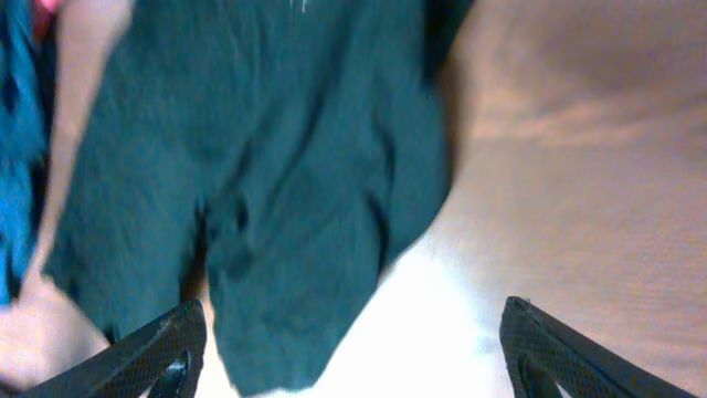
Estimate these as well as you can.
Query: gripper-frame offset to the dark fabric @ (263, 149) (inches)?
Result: Left 3.6 in / down 1.5 in / forward 11.3 in.
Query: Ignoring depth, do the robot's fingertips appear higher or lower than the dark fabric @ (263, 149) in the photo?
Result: Lower.
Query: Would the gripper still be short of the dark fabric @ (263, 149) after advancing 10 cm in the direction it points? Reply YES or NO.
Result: YES.
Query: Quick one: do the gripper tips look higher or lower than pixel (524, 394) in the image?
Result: Higher.
